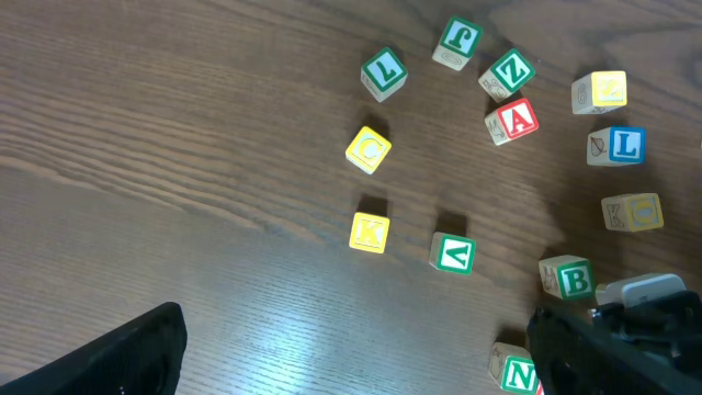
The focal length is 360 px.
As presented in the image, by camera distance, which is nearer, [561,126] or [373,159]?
[373,159]

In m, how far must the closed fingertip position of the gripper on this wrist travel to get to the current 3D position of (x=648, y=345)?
0.20

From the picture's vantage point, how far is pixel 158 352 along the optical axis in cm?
8.6

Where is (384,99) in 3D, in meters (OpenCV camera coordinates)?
(0.029, -0.093, 0.336)

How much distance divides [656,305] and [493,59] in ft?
0.79

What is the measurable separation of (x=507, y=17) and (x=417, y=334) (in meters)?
0.31

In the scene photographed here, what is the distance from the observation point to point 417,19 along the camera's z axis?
33.8 cm

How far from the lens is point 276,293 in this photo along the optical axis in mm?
331

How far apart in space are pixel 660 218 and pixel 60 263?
0.54 m

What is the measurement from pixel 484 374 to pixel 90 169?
41.8 cm

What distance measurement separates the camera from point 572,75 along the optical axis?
1.107ft

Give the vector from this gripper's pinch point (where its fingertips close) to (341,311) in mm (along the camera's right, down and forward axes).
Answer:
(-10, 71, 236)

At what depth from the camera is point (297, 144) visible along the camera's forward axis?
1.098ft

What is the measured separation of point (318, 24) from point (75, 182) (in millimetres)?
275

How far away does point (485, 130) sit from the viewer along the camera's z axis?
33.6cm

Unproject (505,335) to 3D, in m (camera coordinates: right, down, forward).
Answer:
(0.142, 0.128, 0.332)

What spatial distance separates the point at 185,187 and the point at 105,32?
168 millimetres

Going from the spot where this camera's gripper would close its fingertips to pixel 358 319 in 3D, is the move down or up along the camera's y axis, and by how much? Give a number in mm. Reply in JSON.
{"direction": "down", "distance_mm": 80}

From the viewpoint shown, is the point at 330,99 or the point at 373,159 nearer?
the point at 373,159

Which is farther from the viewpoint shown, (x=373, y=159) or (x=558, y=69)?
(x=558, y=69)

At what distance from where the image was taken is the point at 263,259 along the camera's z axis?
0.33m

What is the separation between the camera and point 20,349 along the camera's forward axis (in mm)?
329

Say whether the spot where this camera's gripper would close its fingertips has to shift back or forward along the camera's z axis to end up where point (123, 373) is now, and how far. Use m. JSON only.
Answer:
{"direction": "back", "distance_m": 0.020}

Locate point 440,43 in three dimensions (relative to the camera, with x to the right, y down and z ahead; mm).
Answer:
(75, -134, 309)

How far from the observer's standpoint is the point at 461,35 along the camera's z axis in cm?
30.7
